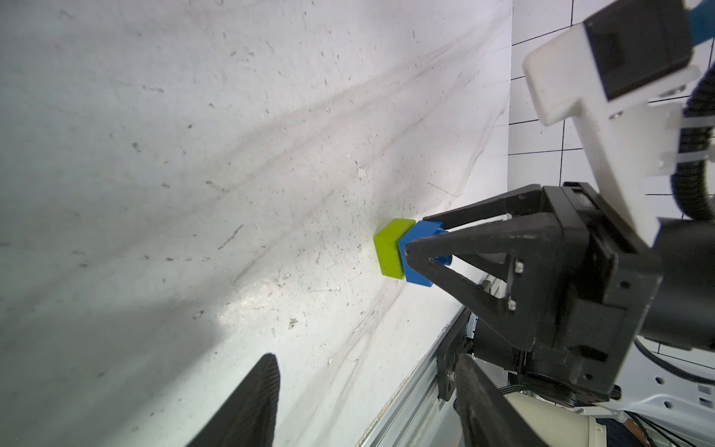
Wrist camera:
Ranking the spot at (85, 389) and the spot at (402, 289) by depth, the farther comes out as the spot at (402, 289).
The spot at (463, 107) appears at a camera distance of 30.0cm.
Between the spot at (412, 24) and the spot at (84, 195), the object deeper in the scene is the spot at (412, 24).
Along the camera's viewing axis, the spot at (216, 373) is 10.6cm out.
